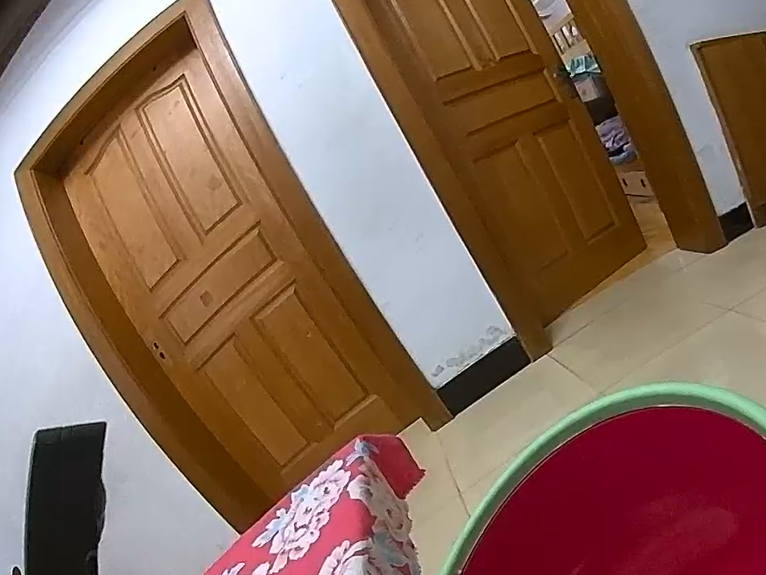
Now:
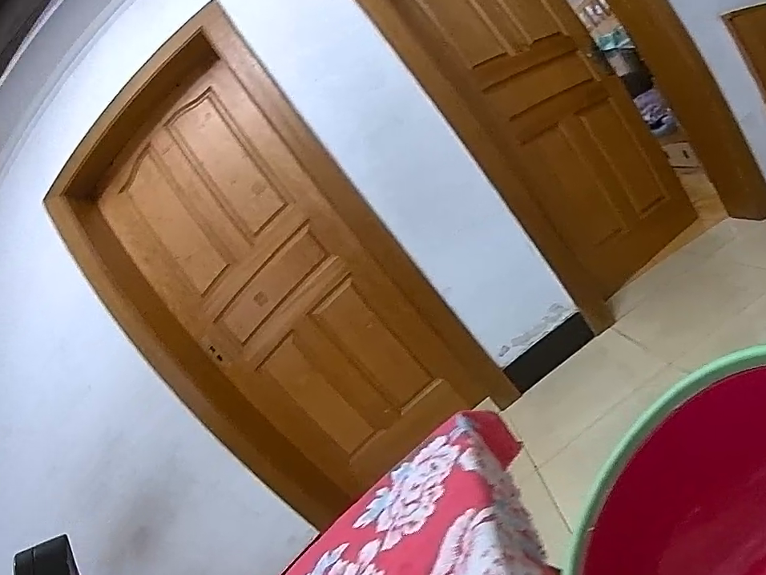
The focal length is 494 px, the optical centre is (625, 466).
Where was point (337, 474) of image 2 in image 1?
[268, 485]
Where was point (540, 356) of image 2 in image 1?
[474, 379]
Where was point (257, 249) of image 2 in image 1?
[207, 246]
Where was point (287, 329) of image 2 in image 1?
[229, 331]
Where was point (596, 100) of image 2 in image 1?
[556, 121]
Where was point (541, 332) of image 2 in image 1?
[476, 354]
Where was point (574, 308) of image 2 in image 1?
[512, 332]
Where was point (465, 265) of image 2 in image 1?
[406, 280]
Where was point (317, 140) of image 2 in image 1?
[275, 140]
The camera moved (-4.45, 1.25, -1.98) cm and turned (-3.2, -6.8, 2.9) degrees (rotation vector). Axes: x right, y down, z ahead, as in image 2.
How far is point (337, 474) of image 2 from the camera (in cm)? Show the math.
In image 1: (268, 485)
Lens distortion: too large to triangulate
Depth by eye: about 181.9 cm
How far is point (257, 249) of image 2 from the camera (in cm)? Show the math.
In image 1: (207, 246)
Lens distortion: too large to triangulate
Depth by eye: about 128.9 cm
